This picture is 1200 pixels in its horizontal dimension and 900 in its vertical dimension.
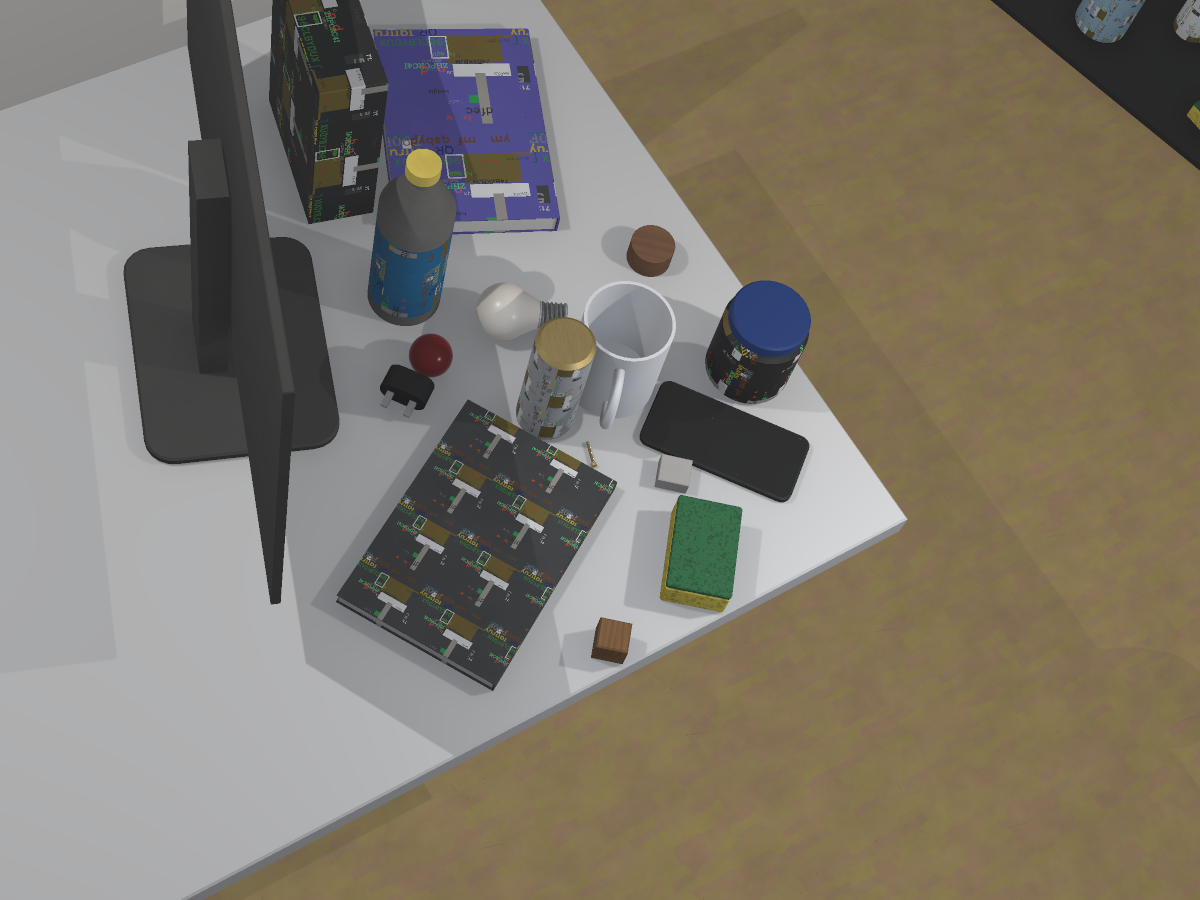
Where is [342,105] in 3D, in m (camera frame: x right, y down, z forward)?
(-0.222, -0.297, 1.689)

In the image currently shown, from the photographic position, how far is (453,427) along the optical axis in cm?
174.6

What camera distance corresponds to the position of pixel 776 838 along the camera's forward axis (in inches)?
100.24

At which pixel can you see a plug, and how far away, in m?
[406, 388], 1.744 m

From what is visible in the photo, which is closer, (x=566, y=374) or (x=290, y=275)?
(x=566, y=374)

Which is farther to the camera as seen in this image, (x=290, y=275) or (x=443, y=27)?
(x=443, y=27)

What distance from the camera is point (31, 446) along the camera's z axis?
5.528ft

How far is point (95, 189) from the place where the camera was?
1815mm

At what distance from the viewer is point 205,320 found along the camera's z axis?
1.66 meters

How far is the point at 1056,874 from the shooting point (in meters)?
2.59

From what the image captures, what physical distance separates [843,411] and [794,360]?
111.1 centimetres

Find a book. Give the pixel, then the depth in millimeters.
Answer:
[472, 123], 1895 millimeters

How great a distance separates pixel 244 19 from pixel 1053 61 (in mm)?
1675

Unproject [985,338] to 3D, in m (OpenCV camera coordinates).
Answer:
(0.584, -0.169, 2.970)

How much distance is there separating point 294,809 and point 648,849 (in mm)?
1007

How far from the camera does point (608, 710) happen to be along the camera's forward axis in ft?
8.49

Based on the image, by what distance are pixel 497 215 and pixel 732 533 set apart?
38.6cm

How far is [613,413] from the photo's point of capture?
5.632ft

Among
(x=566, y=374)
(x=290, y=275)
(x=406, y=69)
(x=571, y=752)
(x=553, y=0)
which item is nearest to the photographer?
(x=566, y=374)
